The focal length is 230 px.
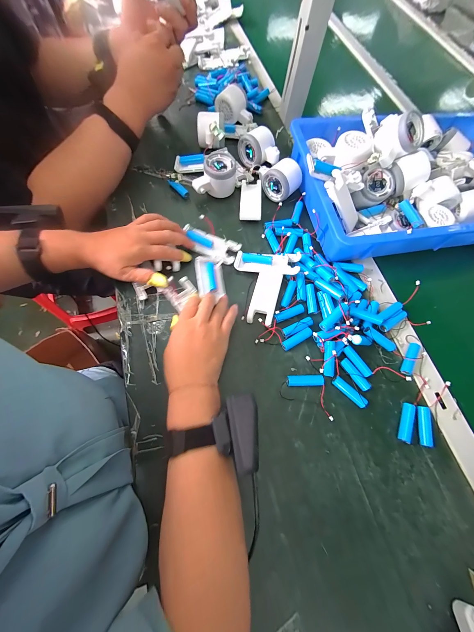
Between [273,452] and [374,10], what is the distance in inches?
62.19

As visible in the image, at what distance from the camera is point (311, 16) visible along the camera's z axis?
1.236ft

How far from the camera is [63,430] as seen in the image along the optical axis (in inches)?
8.92

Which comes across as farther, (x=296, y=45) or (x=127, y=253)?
(x=296, y=45)

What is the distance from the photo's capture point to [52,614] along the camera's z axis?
0.15 m

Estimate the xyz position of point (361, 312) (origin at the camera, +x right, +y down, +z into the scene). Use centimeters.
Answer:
(19.3, -0.5, 36.1)

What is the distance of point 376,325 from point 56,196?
1.804ft

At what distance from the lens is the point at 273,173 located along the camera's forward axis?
1.362 ft

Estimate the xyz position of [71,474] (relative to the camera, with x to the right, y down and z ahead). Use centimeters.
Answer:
(-15.2, 14.5, 21.3)

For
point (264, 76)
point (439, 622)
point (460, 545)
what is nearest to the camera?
point (439, 622)

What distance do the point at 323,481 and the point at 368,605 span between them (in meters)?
0.12

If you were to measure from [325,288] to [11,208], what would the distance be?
0.46m

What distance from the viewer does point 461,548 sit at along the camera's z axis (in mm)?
275

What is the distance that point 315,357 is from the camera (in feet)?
1.16

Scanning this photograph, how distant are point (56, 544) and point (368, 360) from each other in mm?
401

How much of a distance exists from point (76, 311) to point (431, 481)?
129.6 centimetres

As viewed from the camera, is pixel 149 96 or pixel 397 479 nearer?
pixel 397 479

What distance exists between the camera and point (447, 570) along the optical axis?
10.52 inches

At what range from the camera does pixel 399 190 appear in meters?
0.41

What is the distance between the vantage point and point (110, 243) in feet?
1.08

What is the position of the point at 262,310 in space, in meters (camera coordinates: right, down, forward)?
(0.039, -0.008, 0.363)

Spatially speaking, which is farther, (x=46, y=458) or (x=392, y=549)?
(x=392, y=549)

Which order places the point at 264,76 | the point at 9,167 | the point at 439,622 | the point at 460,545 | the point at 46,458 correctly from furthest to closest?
the point at 264,76 → the point at 9,167 → the point at 460,545 → the point at 439,622 → the point at 46,458
